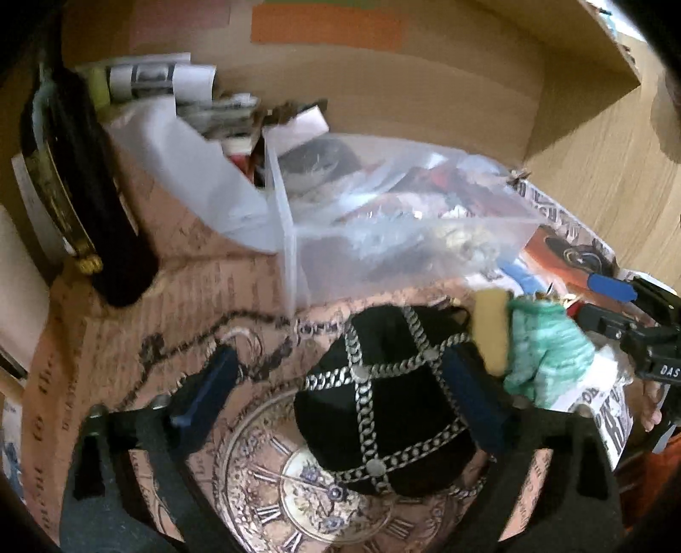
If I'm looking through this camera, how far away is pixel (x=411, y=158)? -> 304 mm.
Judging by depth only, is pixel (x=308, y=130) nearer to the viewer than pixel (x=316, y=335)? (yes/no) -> No.
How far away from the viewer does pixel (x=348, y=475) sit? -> 91 mm.
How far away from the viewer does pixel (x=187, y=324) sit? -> 166 mm.
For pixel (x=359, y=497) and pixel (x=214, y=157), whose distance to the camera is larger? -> Pixel (x=214, y=157).
